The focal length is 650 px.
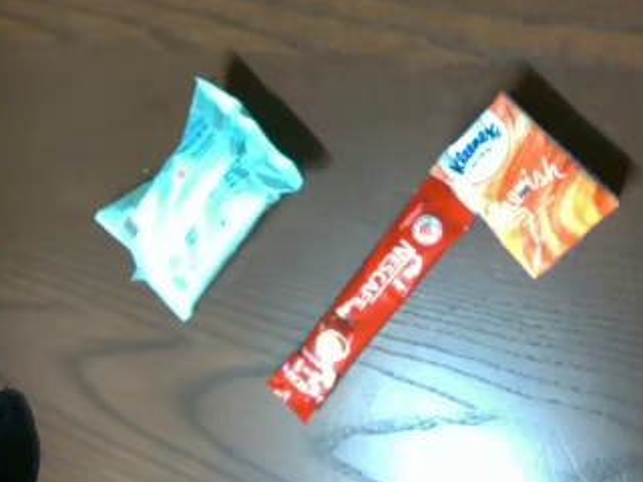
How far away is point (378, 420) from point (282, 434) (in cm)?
6.4

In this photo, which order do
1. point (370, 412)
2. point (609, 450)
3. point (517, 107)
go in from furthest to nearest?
point (370, 412) > point (609, 450) > point (517, 107)

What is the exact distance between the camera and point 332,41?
13.92 inches

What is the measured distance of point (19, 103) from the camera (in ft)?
1.495

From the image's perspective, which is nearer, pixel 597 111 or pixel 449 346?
pixel 597 111

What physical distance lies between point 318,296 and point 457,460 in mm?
117

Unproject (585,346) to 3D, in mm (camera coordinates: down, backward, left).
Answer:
(52, -317, -130)

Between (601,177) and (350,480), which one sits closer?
(601,177)

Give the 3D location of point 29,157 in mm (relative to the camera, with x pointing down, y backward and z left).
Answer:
(-58, -458, 201)

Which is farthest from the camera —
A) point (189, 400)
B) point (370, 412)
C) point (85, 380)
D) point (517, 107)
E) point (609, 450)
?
point (85, 380)

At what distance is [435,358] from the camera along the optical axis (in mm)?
351

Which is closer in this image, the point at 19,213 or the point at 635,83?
the point at 635,83

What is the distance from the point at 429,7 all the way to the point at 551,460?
0.241 m

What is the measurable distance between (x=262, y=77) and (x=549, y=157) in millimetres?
173

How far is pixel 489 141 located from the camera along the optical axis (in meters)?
0.293

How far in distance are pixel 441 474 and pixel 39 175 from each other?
32.6 centimetres

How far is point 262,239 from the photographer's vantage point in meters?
0.387

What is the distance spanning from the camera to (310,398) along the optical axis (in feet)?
1.222

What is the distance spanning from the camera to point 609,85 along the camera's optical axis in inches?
11.71

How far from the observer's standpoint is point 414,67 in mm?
336

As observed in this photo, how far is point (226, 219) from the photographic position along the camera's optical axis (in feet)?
1.198

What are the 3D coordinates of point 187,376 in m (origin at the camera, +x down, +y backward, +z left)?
(0.085, -0.422, 0.084)

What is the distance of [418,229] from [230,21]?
6.58 inches
